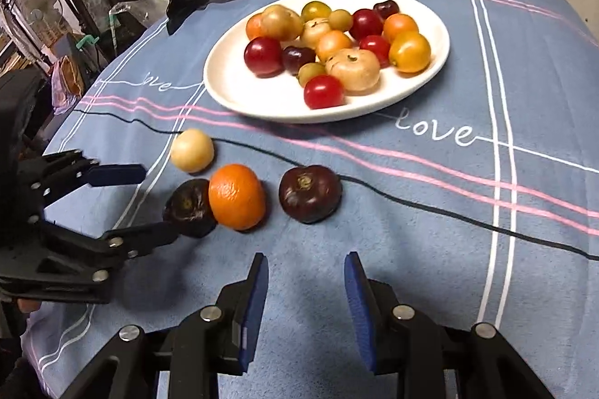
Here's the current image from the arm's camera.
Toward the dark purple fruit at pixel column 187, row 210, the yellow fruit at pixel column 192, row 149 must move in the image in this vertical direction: down.
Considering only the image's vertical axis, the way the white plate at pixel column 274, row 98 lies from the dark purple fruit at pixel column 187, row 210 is up.
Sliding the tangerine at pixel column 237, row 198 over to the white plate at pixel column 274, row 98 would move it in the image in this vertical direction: up.
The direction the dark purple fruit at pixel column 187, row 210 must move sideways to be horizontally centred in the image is right.
